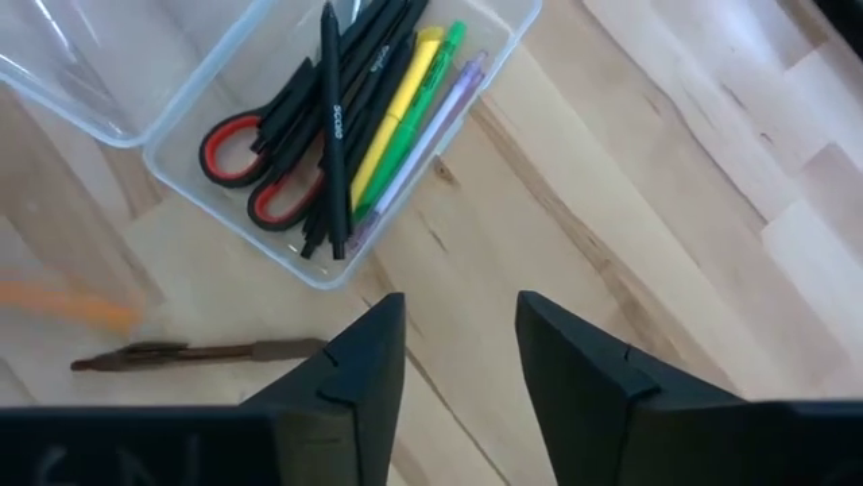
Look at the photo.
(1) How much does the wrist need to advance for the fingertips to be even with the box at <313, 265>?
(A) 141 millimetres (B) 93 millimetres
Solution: A
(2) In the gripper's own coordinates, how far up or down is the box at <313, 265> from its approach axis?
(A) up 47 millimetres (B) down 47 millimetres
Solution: B
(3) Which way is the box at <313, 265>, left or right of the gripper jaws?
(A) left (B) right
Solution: A
